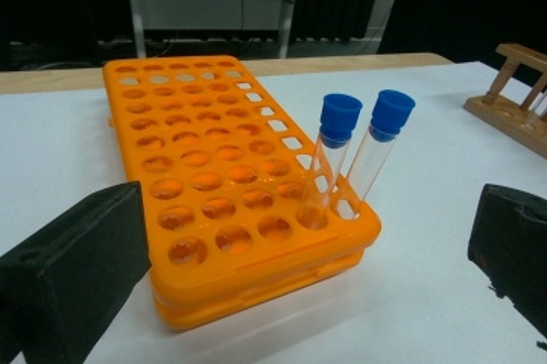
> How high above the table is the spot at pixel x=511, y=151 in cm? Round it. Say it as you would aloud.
zero centimetres
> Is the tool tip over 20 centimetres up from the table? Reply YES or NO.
NO
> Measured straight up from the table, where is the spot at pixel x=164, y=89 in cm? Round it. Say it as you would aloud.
five centimetres
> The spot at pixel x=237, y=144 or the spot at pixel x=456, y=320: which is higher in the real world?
the spot at pixel x=237, y=144
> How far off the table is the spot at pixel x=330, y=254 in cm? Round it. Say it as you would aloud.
four centimetres
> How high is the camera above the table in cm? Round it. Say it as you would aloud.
eighteen centimetres
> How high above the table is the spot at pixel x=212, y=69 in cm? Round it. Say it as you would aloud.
five centimetres
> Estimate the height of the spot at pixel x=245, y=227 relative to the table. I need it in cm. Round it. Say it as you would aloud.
five centimetres
